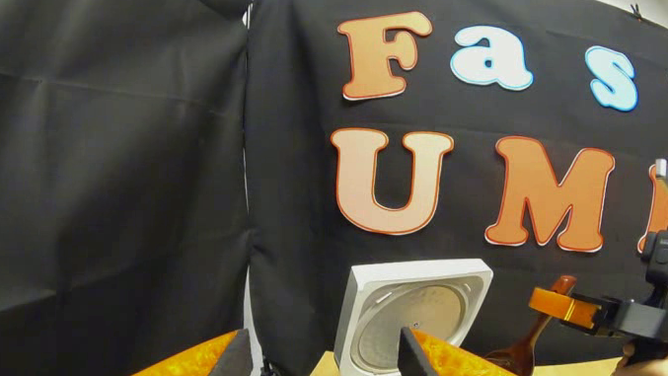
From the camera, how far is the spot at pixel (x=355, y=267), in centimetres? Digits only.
39.1
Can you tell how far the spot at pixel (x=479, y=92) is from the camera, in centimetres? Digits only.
74.2
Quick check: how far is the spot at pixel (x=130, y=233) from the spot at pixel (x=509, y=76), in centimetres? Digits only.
100.4
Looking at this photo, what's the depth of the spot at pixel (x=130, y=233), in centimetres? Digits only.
52.6
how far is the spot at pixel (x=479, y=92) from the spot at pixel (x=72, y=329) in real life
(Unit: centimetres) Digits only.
108.6
